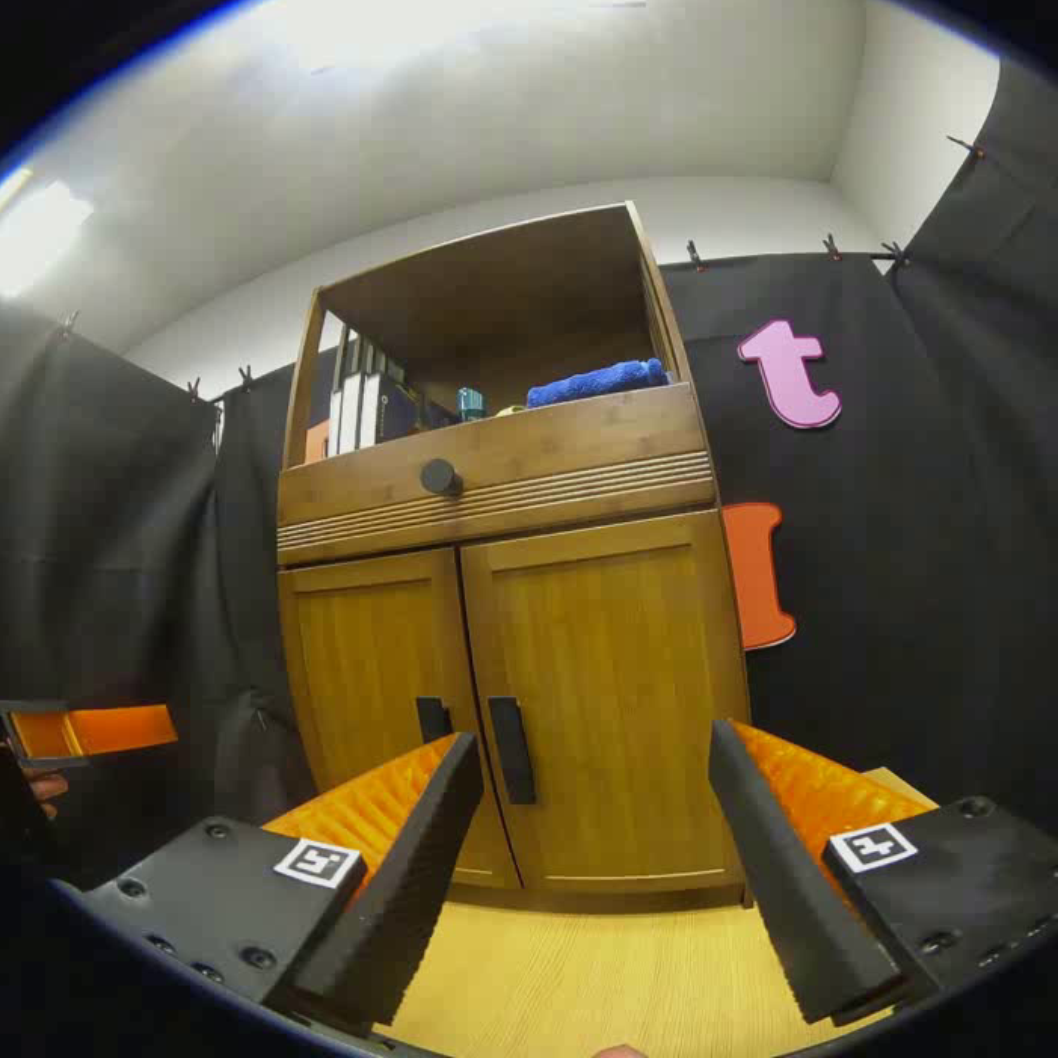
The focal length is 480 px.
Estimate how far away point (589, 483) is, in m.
0.529
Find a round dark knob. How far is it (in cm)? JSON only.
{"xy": [441, 479], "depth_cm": 52.3}
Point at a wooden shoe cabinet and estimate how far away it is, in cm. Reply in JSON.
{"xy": [518, 604], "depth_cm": 51.6}
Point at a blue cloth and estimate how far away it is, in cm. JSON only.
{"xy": [598, 381], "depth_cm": 58.4}
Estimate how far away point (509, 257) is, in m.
0.771
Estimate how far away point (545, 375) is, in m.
1.027
